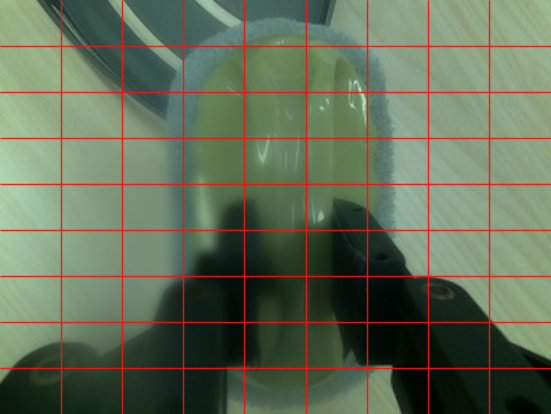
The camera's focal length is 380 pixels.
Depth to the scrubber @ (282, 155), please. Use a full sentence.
In camera coordinates, the scrubber @ (282, 155) has a depth of 3.7 inches.
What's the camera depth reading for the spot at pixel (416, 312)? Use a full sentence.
From the viewpoint of this photo, the spot at pixel (416, 312) is 2.7 inches away.
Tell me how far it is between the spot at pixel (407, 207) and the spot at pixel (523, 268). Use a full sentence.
The distance of the spot at pixel (407, 207) from the spot at pixel (523, 268) is about 3.6 inches.
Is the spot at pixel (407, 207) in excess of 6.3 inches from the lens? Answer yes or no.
Yes
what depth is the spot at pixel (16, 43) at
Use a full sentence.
Along the camera's viewing axis, the spot at pixel (16, 43) is 9.1 inches out.
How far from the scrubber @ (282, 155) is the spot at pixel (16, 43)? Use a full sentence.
The estimated distance from the scrubber @ (282, 155) to the spot at pixel (16, 43) is 9.2 inches.
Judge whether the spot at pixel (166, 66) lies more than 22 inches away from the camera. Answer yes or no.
No
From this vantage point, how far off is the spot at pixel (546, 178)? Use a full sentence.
As far as I can tell, the spot at pixel (546, 178) is 10.2 inches from the camera.
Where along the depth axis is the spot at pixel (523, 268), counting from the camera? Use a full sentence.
The depth at the spot at pixel (523, 268) is 10.5 inches.
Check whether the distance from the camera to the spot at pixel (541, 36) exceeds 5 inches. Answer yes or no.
Yes
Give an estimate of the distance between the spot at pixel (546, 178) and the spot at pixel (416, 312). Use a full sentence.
Measured in 3D, the distance from the spot at pixel (546, 178) to the spot at pixel (416, 312) is 9.8 inches.
